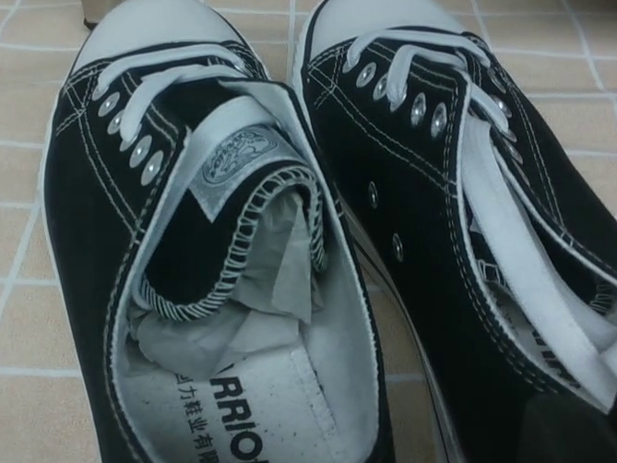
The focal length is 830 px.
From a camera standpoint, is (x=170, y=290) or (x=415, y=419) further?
(x=415, y=419)

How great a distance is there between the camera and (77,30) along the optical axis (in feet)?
1.371

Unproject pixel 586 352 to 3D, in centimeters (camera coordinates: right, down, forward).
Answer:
(7.0, 3.1, 21.3)

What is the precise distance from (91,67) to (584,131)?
20.7 centimetres

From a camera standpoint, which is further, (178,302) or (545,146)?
(545,146)

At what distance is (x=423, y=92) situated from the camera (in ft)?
0.791

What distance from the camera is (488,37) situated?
418mm

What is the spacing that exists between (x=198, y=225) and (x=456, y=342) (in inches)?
2.82

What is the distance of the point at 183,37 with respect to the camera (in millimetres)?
309

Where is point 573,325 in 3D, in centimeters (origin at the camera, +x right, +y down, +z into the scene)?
(6.8, 2.4, 21.7)

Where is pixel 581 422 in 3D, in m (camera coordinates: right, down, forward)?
(0.034, 0.024, 0.106)

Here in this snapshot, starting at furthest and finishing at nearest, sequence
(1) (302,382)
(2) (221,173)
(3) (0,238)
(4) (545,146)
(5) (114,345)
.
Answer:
(3) (0,238) > (4) (545,146) > (1) (302,382) > (2) (221,173) > (5) (114,345)

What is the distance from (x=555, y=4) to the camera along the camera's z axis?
44.4 centimetres

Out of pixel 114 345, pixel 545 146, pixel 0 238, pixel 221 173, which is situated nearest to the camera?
pixel 114 345

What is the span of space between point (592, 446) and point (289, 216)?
0.372ft

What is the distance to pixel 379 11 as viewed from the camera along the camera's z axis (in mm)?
328

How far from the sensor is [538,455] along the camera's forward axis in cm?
11.0

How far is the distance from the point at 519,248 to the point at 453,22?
5.57 inches

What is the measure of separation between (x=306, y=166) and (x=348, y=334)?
4.6cm

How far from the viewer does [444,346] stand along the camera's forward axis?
220 mm

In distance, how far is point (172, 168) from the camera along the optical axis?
207 mm

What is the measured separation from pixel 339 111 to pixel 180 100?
0.069 meters

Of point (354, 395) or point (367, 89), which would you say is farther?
point (367, 89)
